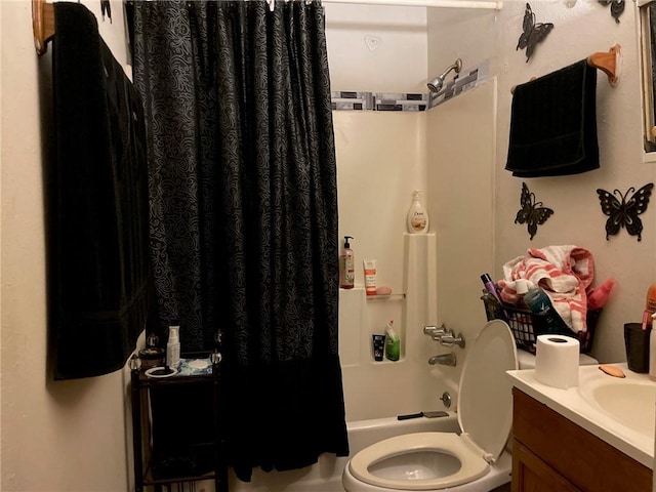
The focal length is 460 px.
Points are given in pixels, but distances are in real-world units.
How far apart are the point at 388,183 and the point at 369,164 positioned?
15cm

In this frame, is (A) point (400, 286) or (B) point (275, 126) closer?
(B) point (275, 126)

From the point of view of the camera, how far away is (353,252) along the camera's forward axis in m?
2.45

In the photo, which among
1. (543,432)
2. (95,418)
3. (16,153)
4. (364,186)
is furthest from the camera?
(364,186)

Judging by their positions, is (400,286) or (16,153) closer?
(16,153)

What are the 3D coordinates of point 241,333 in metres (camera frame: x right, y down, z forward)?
(-0.35, 0.35, 1.88)

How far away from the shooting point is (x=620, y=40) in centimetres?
128

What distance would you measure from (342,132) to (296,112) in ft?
1.78

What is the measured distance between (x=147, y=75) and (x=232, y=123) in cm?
38

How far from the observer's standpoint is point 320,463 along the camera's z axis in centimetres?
207

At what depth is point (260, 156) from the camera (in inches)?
73.2

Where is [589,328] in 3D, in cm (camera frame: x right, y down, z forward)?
(78, 25, 138)

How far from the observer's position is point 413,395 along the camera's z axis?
2.49 m

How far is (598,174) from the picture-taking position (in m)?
1.39

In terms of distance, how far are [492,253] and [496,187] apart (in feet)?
0.92

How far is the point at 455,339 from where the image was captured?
7.31 ft

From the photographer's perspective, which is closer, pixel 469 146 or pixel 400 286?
pixel 469 146

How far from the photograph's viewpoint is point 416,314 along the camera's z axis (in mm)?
2506

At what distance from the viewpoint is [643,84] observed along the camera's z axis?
1.16 metres

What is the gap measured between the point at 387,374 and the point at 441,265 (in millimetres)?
644

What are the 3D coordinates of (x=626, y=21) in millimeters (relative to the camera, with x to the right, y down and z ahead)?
(811, -611, 1257)

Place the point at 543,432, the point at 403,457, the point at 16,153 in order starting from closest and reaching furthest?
the point at 16,153
the point at 543,432
the point at 403,457

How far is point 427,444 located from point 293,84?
60.4 inches
